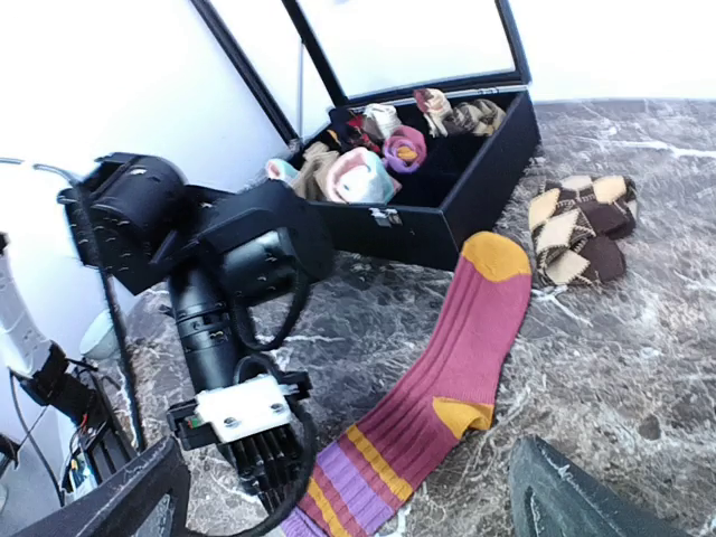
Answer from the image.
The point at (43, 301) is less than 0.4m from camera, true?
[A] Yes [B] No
[B]
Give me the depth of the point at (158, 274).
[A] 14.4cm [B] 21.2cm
[B]
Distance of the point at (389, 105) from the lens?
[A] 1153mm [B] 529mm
[B]
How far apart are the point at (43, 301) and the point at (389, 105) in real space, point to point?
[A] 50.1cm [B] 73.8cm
[B]
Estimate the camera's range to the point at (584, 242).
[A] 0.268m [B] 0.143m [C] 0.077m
[A]
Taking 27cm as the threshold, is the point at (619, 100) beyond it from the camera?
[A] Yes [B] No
[A]
